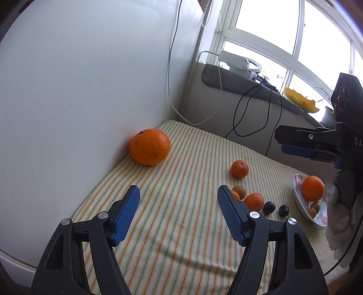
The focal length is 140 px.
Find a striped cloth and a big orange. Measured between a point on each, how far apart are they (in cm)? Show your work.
Striped cloth: pixel (181, 227), depth ≈ 15.8 cm
Big orange: pixel (149, 146), depth ≈ 21.2 cm
Gap in the image plane ≈ 11.4 cm
Depth gap = 21.2 − 15.8 = 5.4 cm
Total distance = √(gap in the image plane² + depth gap²) = √(11.4² + 5.4²) = 12.6 cm
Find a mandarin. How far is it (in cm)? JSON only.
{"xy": [240, 169], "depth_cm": 25.0}
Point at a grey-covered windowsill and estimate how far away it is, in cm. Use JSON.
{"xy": [250, 84], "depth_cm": 40.1}
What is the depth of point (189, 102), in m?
0.502
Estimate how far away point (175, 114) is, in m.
0.477
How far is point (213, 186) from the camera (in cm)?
22.9
